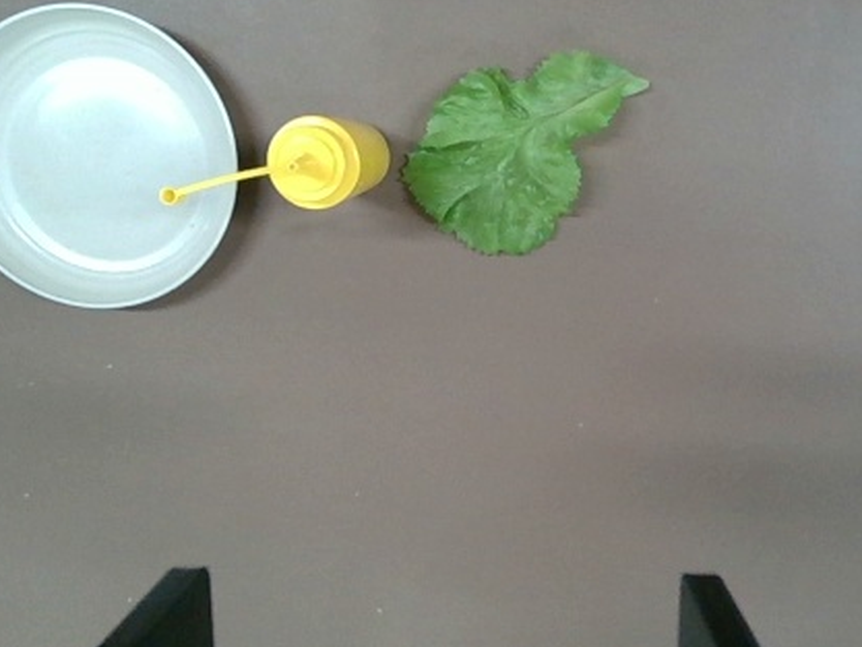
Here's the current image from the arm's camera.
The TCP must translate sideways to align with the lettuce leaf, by 6mm to the right.
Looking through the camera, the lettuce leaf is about 539mm away.
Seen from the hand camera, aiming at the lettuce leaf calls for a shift up.
